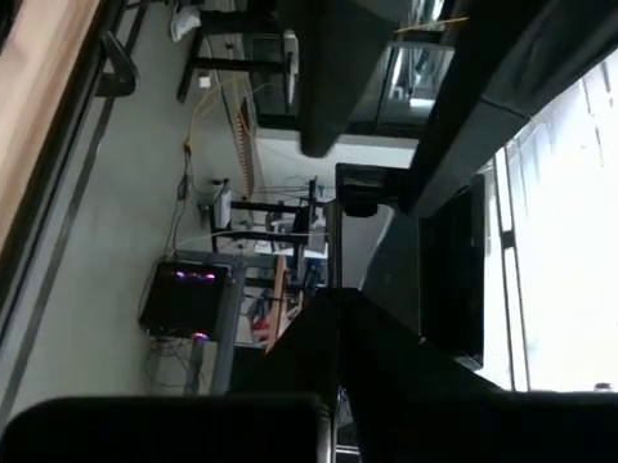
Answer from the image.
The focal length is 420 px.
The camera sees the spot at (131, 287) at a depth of 2.57 meters.
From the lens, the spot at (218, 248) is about 3.72 meters away.
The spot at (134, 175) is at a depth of 2.47 meters.
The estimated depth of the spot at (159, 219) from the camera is 2.88 meters.
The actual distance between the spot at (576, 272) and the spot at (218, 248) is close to 2.85 meters.
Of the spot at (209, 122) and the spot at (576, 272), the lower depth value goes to the spot at (576, 272).
